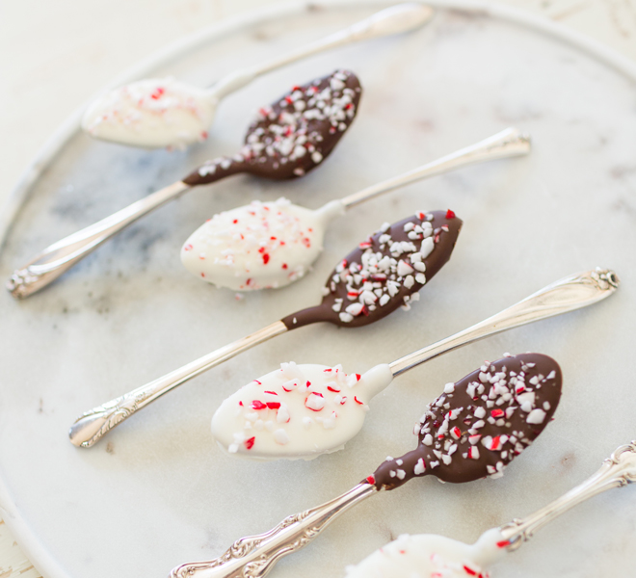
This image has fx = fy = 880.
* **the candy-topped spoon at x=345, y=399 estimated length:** 5.3in
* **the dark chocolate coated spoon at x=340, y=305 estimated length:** 5.8in
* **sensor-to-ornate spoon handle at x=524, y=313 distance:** 11.5in
